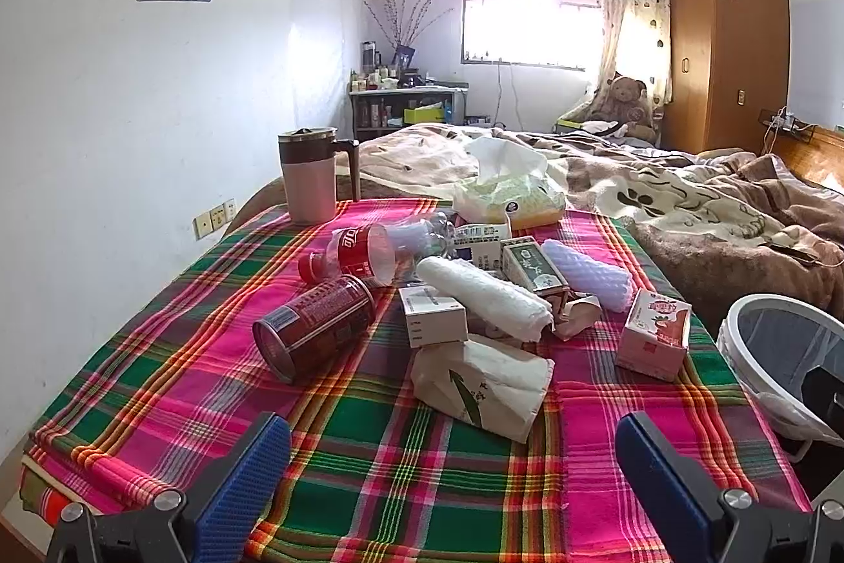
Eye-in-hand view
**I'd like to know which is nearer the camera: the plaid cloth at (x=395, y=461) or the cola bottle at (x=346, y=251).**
the plaid cloth

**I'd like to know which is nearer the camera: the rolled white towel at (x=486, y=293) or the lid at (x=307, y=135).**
the rolled white towel

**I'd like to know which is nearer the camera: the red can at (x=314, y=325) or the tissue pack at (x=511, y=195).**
the red can

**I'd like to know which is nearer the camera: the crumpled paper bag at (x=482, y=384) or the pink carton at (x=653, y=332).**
the crumpled paper bag

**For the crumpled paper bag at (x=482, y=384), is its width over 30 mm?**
yes

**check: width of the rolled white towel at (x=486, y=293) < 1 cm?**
no

